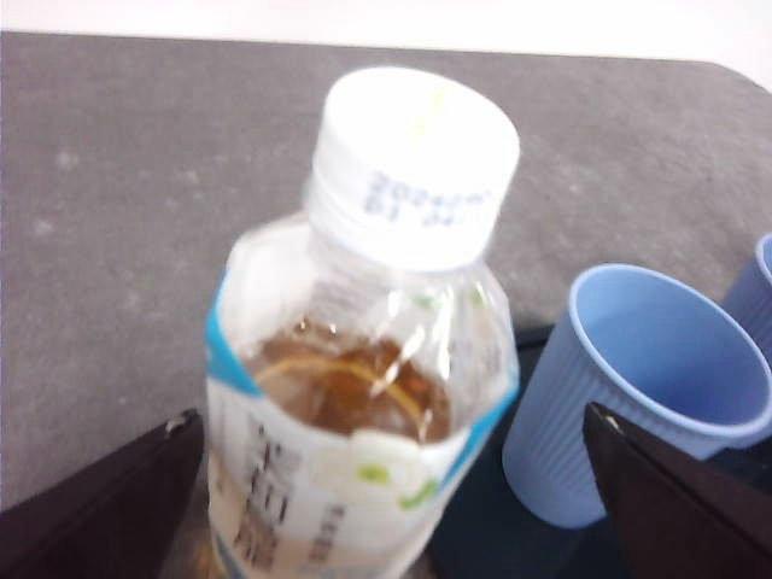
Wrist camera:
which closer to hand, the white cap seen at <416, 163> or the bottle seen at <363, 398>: the bottle
